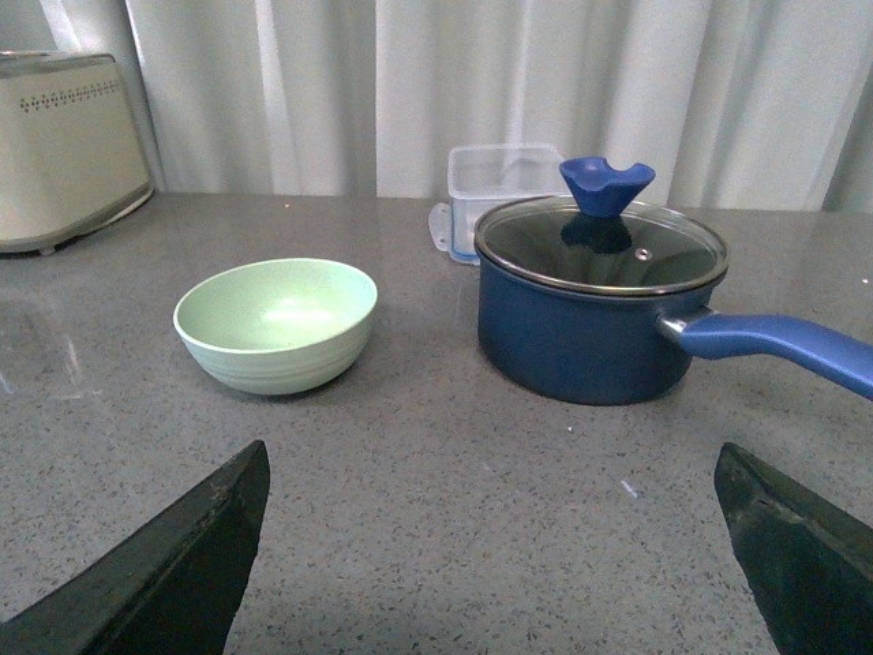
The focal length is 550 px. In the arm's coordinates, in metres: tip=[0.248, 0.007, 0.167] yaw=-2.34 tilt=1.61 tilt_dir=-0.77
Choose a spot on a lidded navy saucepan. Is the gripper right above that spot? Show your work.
Lidded navy saucepan: pixel (599, 318)
Spot straight below the gripper: below the image
Error right in the image ≈ 0.085 m
Error up in the image ≈ 0.207 m
Image right, in the arm's axes = (cos(yaw), sin(yaw)) = (cos(-2.34), sin(-2.34)) = (-0.696, -0.718)
Image up, in the arm's axes = (-sin(yaw), cos(yaw)) = (0.718, -0.696)
Move = error right × image right + error up × image up = 0.085 × (-0.696, -0.718) + 0.207 × (0.718, -0.696) = (0.089, -0.205) m
New position = tip + move = (0.248, 0.007) + (0.089, -0.205) = (0.337, -0.198) m
Distance to move = √(0.089² + (-0.205)²) = 0.223 m
Lined up (within 0.02 m)? 0.223 ≥ 0.02, so no
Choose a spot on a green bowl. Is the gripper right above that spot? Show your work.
Green bowl: pixel (276, 324)
Spot straight below the gripper: below the image
Error right in the image ≈ -0.136 m
Error up in the image ≈ 0.297 m
Image right, in the arm's axes = (cos(yaw), sin(yaw)) = (cos(-2.34), sin(-2.34)) = (-0.696, -0.718)
Image up, in the arm's axes = (-sin(yaw), cos(yaw)) = (0.718, -0.696)
Move = error right × image right + error up × image up = -0.136 × (-0.696, -0.718) + 0.297 × (0.718, -0.696) = (0.308, -0.109) m
New position = tip + move = (0.248, 0.007) + (0.308, -0.109) = (0.556, -0.102) m
Distance to move = √(0.308² + (-0.109)²) = 0.327 m
Lined up (within 0.02 m)? 0.327 ≥ 0.02, so no
